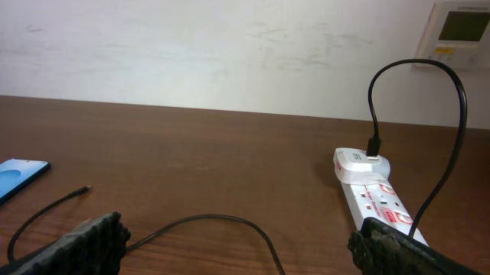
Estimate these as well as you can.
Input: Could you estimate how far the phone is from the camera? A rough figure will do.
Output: approximately 38cm
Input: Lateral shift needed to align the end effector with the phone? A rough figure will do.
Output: left 34cm
